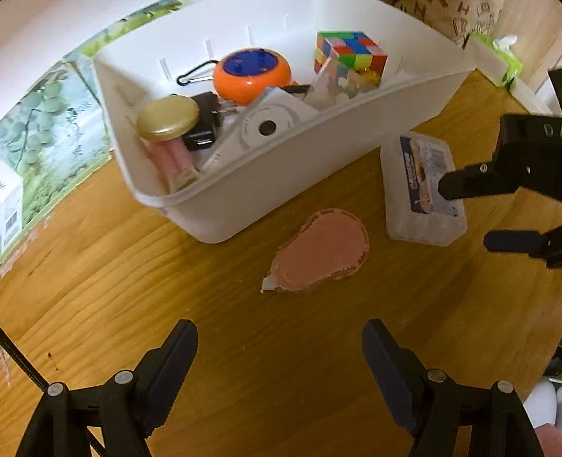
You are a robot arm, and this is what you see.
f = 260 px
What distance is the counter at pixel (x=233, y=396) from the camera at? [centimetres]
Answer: Depth: 14.6 cm.
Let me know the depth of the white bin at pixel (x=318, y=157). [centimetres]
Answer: Maybe 16.0 cm.
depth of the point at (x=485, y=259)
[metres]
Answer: Close to 0.179 m.
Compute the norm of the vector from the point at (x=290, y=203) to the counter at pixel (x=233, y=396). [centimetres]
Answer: 14.5 cm or so.
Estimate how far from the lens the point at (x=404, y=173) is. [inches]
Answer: It's 6.7 in away.
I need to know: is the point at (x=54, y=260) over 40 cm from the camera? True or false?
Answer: false
